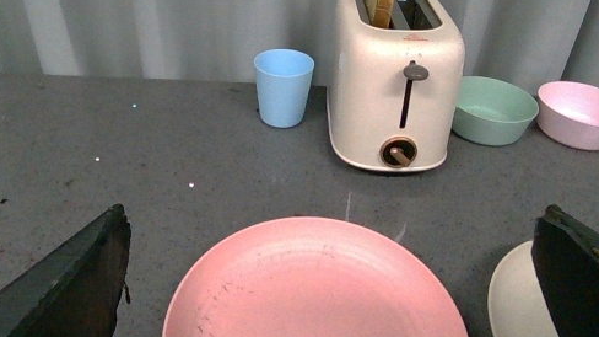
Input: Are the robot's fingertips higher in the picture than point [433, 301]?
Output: Yes.
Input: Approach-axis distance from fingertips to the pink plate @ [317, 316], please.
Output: The pink plate @ [317, 316]: 188mm.
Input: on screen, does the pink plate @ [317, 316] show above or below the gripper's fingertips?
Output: The pink plate @ [317, 316] appears below the gripper's fingertips in the picture.
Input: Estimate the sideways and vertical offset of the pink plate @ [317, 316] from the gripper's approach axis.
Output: You'd move 17mm to the right and 269mm down.
